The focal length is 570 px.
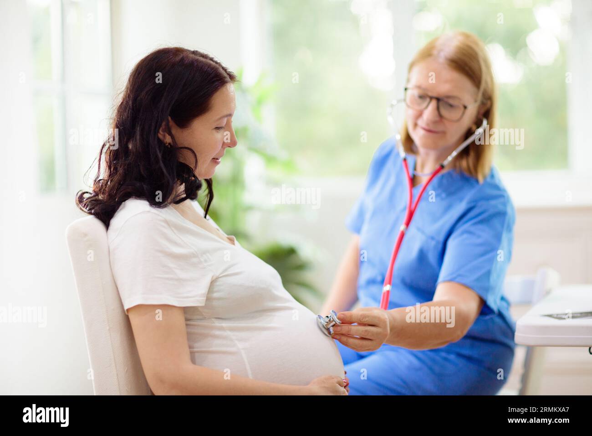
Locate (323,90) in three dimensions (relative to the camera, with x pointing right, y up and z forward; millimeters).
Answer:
(155, 720, 3199)

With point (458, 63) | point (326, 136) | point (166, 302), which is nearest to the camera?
point (166, 302)

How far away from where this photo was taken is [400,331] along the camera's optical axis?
4.03 feet

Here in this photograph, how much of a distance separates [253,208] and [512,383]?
145 centimetres

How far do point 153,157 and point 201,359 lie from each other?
1.21 ft

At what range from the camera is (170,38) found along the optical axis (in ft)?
8.61

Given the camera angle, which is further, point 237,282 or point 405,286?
point 405,286

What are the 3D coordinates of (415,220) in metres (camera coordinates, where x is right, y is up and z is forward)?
(0.31, -0.01, 1.48)

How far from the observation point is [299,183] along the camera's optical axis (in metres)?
3.10

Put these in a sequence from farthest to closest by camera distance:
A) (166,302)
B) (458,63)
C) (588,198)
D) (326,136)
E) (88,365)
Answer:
(326,136) → (588,198) → (88,365) → (458,63) → (166,302)

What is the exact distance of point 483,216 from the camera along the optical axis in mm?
1381

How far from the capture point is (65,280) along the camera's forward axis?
73.5 inches

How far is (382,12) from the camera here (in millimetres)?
3051

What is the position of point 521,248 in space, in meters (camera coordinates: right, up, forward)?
(1.04, -0.14, 2.61)

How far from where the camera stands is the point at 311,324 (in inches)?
43.5

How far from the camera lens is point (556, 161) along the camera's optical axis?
9.72 feet

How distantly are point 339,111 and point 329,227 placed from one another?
2.19 ft

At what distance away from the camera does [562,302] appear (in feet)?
4.60

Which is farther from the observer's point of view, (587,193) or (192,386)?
(587,193)

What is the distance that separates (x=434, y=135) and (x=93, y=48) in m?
1.36

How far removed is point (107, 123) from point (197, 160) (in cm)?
22

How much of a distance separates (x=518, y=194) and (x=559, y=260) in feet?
1.44
